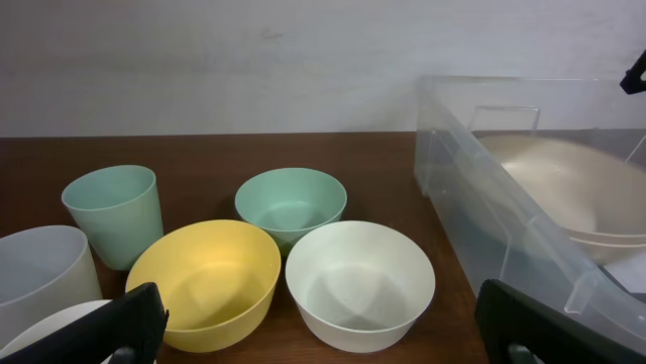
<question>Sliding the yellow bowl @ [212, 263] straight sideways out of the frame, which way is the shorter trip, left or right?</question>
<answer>left</answer>
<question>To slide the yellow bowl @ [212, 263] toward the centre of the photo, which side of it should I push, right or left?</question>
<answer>left</answer>
